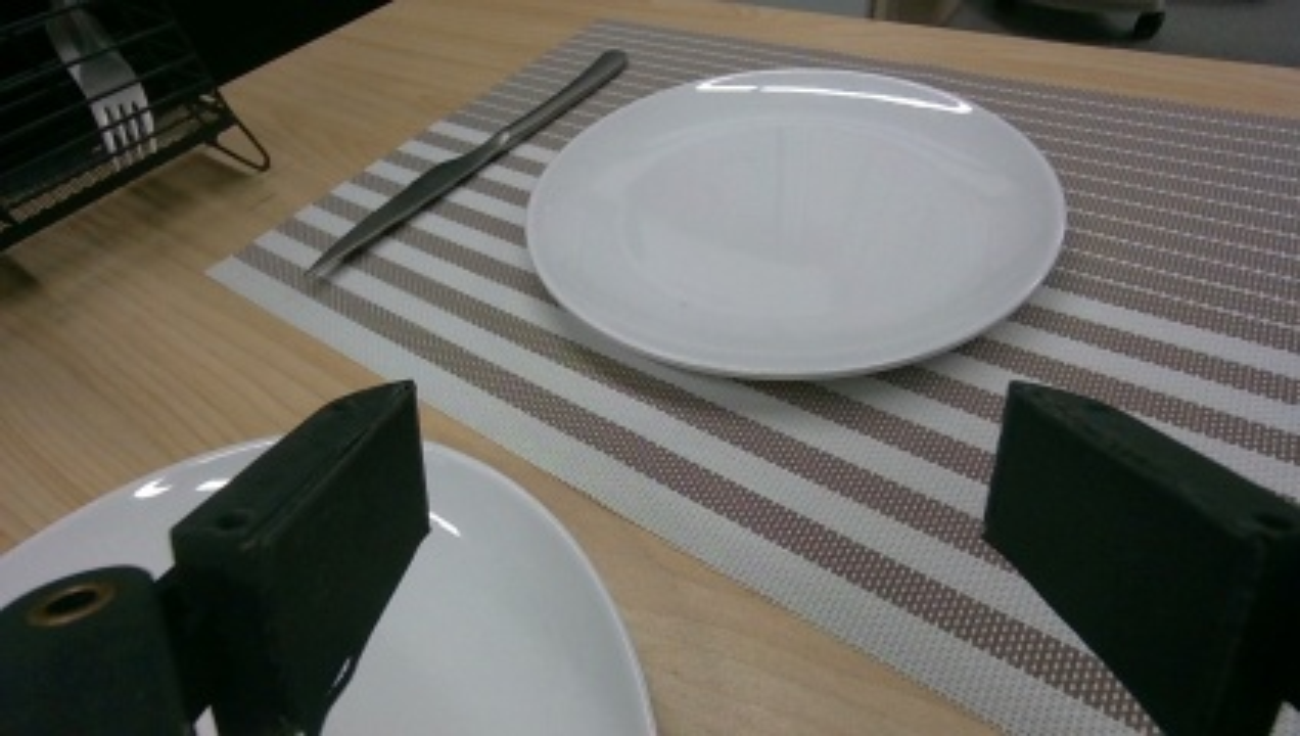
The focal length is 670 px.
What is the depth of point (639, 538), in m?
0.187
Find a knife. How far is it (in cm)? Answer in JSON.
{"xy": [436, 182], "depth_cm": 31.9}
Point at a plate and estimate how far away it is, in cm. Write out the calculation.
Location: (795, 222)
Edge pixels: (528, 223), (1062, 223)
Size in pixels = 1062 − 528 = 534 px
Actual size ≈ 19.3 cm
Distance = focal length × actual size / size in pixels = 670 × 19.3 / 534 = 24.2 cm
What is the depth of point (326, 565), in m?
0.068
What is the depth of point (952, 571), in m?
0.169
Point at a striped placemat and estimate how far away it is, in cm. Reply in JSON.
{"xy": [810, 483], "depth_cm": 19.1}
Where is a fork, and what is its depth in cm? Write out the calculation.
Location: (102, 72)
Edge pixels: (81, 87), (128, 63)
Size in pixels = √((128 − 81)² + (87 − 63)²) = 53 px
Actual size ≈ 2.4 cm
Distance = focal length × actual size / size in pixels = 670 × 2.4 / 53 = 30.3 cm
